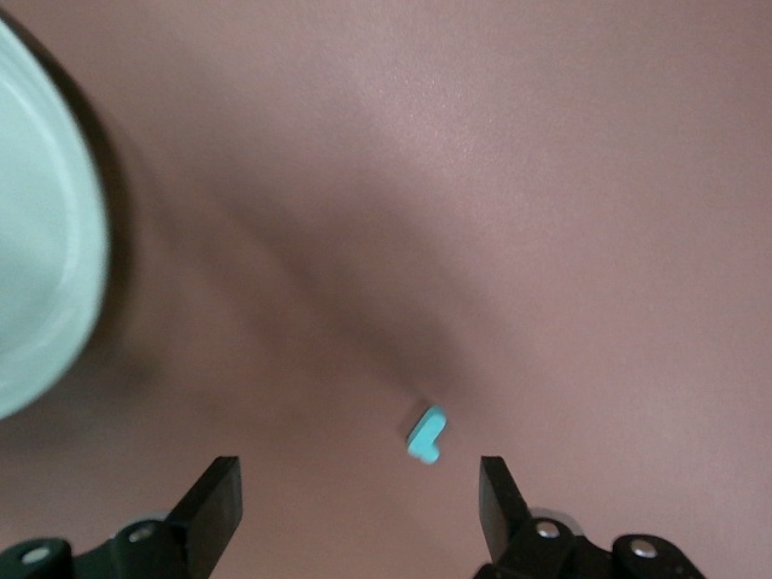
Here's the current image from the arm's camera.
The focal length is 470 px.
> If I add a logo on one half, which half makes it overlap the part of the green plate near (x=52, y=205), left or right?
Left
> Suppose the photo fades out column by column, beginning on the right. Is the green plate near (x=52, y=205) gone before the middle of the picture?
No
